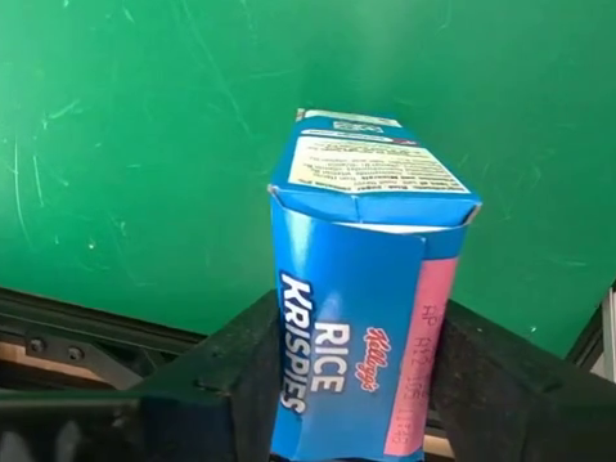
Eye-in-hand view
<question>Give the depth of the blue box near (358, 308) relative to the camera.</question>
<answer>8.3 centimeters.</answer>
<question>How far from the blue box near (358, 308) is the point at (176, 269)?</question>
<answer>16.8 centimeters.</answer>
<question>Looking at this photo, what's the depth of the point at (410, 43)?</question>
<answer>18.1 centimeters.</answer>
